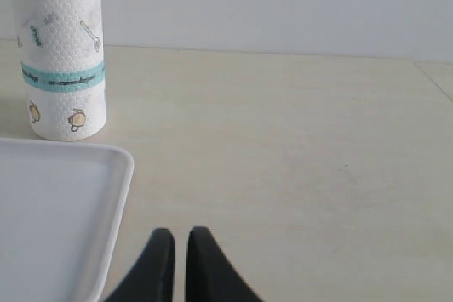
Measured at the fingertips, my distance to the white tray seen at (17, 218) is 274 mm.
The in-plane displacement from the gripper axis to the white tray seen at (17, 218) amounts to 138 mm to the left and 109 mm down.
